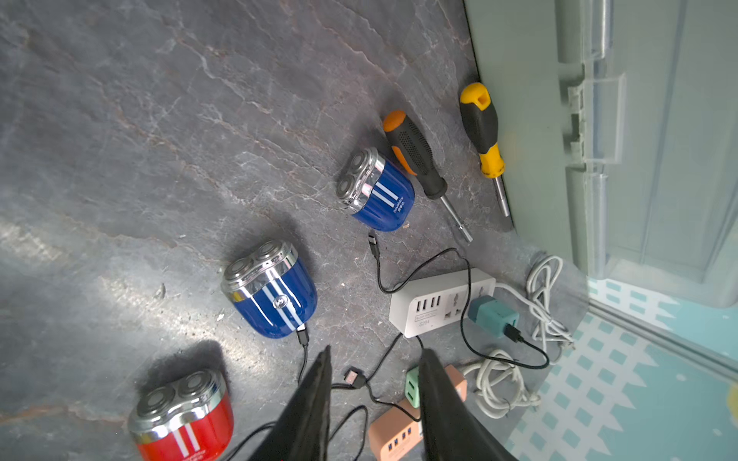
lateral correction for the teal adapter at column 490, row 314:
right
lateral correction for the white power strip:
right
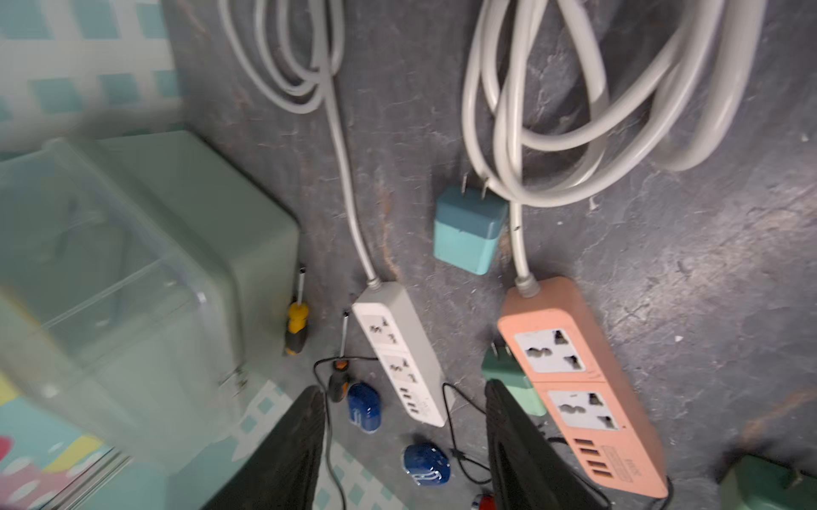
lateral correction for the white power strip at column 384, row 309:
left
lateral correction for the orange power strip at column 549, row 328:
right
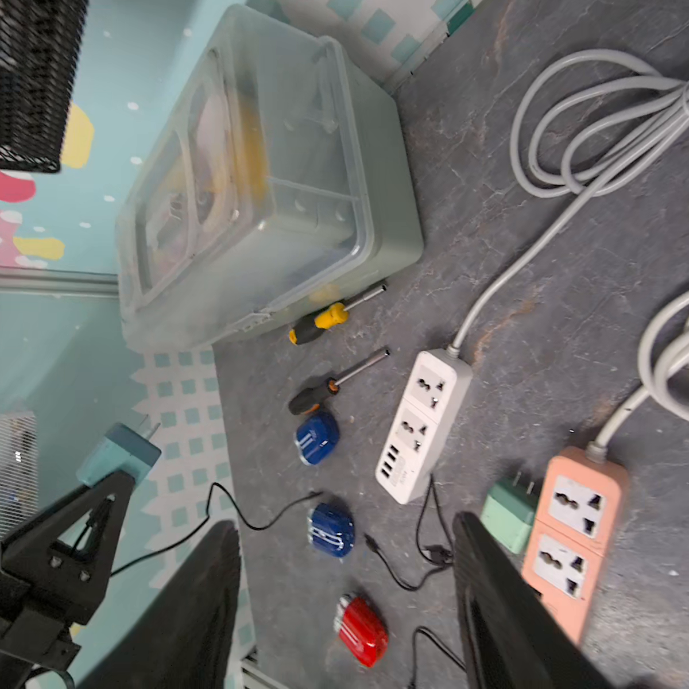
lateral correction for the orange power strip at column 582, row 498:
right
lateral correction for the white power strip at column 440, row 376:
right
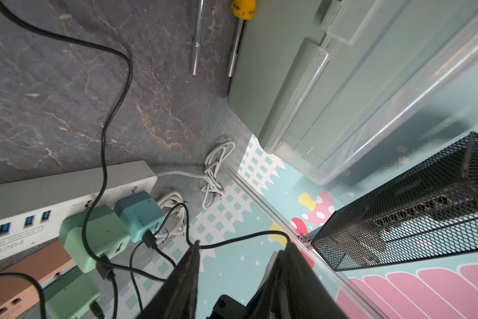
lateral correction for the orange power strip at column 50, row 265:
left
lateral correction for the teal charger at column 140, row 213:
left
